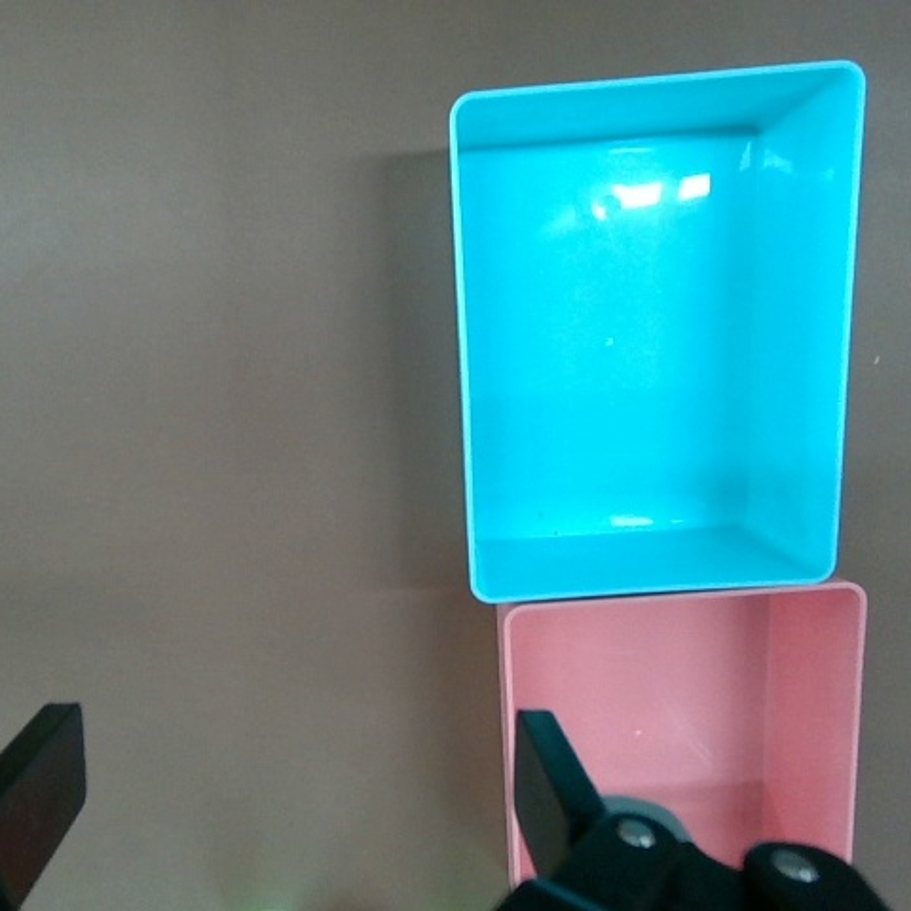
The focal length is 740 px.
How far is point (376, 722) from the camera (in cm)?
62.5
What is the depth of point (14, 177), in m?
0.545
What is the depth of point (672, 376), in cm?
56.0
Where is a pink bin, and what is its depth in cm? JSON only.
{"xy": [705, 703], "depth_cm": 60.9}
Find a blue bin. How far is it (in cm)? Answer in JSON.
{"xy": [655, 228], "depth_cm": 53.9}
